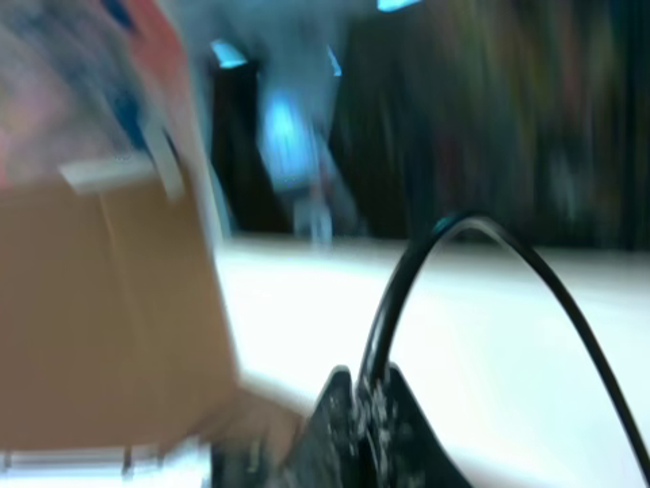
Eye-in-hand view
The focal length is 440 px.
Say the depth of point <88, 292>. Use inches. Close to 37.8 inches.
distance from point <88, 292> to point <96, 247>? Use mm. About 96 millimetres apart.
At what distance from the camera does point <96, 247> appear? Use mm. About 961 millimetres.
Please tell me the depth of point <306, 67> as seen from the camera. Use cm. 87.9 centimetres, roughly.
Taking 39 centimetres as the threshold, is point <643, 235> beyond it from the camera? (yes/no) yes
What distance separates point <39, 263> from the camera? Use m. That's 0.895 metres.
